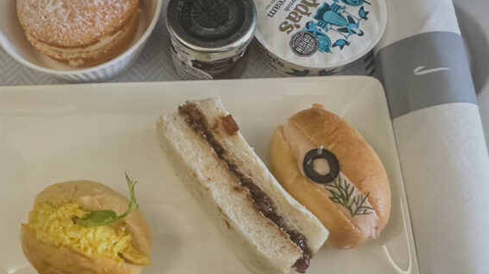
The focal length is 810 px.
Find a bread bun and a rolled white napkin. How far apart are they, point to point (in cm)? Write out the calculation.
Bread bun: at (350, 173), depth ≈ 36.9 cm
Rolled white napkin: at (439, 128), depth ≈ 38.2 cm
Offset in the image plane ≈ 4.8 cm
Depth offset = 38.2 - 36.9 = 1.3 cm
Total distance = sqrt(offset in the image plane^2 + depth offset^2) = sqrt(4.8^2 + 1.3^2) = 5.0 cm
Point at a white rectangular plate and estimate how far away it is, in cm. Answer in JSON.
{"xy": [180, 227], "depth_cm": 39.0}
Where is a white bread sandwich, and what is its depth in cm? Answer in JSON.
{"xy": [239, 191], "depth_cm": 37.8}
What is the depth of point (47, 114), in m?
0.41
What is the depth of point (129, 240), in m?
0.37
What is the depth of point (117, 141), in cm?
40.8
